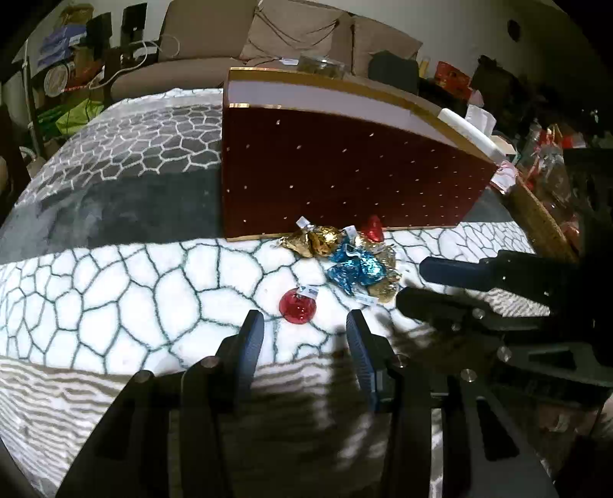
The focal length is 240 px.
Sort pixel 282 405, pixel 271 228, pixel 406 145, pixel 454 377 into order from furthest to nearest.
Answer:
pixel 271 228
pixel 406 145
pixel 282 405
pixel 454 377

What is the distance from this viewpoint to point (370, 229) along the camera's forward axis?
162 millimetres

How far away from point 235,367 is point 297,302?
0.055m

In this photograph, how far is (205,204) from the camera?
0.168 meters

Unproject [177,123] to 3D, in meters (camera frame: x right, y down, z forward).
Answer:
(-0.177, -0.184, 0.254)

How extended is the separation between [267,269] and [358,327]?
0.068 metres

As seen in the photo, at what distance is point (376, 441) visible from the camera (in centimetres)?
9.1

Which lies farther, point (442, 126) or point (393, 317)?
point (442, 126)

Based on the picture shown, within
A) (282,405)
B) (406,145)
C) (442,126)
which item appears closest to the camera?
(282,405)

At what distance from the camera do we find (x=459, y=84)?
1266mm

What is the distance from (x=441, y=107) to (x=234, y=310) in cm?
165.8

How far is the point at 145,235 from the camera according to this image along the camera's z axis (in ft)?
0.455

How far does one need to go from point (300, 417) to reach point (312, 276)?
0.084m

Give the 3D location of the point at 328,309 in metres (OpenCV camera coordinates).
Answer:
(0.013, 0.030, 0.136)

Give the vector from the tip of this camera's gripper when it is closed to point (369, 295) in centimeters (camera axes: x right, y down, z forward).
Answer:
(4.1, -1.0, 1.8)

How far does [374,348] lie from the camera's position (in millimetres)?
86

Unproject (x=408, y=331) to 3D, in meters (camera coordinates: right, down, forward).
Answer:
(0.066, 0.047, 0.137)

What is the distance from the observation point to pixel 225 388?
0.065 meters

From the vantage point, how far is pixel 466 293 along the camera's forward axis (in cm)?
16.7

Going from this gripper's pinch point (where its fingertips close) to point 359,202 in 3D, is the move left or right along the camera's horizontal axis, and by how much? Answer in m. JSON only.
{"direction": "right", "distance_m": 0.036}

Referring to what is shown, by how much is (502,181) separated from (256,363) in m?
0.622

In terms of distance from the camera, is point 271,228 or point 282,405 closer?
point 282,405

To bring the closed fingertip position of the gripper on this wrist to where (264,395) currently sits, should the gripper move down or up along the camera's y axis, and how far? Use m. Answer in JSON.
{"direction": "down", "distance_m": 0.032}

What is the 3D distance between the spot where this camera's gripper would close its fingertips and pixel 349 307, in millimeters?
29

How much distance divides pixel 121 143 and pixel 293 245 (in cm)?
27.3

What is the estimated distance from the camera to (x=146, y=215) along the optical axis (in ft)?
0.490
